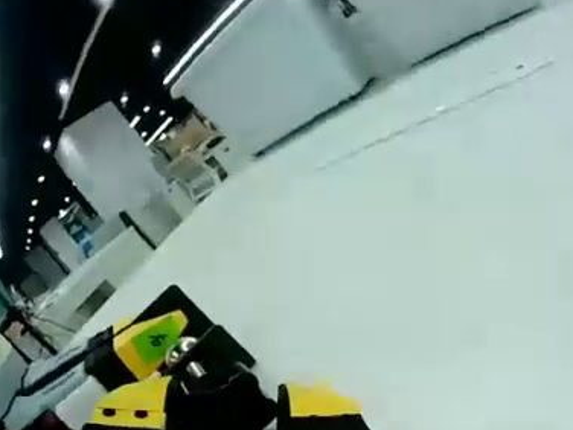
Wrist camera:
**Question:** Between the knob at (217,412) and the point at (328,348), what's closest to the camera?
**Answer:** The knob at (217,412)

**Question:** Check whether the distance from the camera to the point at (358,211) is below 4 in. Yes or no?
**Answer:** No

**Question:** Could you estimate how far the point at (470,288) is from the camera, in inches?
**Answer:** Around 4.4 in

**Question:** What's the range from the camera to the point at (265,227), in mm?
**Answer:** Around 323 mm

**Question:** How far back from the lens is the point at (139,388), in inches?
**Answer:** Around 3.3 in

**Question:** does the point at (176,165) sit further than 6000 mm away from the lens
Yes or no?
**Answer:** No

